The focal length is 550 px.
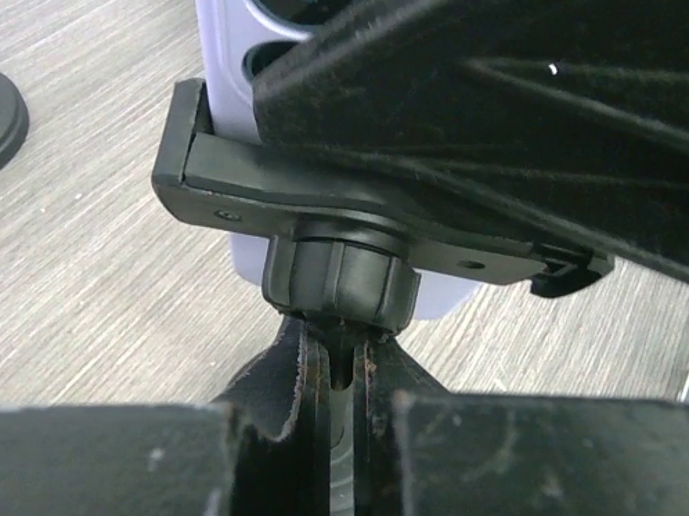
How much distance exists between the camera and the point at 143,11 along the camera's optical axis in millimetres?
431

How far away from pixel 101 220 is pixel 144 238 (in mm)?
29

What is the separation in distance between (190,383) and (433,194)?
22.6cm

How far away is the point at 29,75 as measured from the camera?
380 millimetres

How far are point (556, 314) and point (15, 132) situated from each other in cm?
36.1

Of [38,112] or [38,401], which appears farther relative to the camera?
[38,112]

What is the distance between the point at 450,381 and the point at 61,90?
0.325 meters

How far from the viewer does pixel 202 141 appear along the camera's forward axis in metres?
0.096

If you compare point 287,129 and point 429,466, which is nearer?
point 429,466

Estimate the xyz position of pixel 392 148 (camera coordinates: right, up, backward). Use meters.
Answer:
(0.007, 0.017, -0.084)

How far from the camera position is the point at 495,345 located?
1.066 ft

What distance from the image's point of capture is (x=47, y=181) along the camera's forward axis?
0.338 m

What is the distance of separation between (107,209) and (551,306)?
0.933ft

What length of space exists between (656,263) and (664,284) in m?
0.337

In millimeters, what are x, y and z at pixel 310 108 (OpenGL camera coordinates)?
(-5, 22, -79)

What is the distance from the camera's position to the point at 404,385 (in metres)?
0.089

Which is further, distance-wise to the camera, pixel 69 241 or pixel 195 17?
pixel 195 17

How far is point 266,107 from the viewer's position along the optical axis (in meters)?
0.082

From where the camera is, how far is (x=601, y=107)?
2.56 inches

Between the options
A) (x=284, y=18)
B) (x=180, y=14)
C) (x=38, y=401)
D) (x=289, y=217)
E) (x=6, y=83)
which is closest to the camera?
(x=284, y=18)

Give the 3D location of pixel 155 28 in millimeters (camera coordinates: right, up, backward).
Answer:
(-148, 180, -423)

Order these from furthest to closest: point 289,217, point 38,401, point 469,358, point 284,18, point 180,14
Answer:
1. point 180,14
2. point 469,358
3. point 38,401
4. point 289,217
5. point 284,18

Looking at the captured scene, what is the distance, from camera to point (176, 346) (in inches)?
11.69
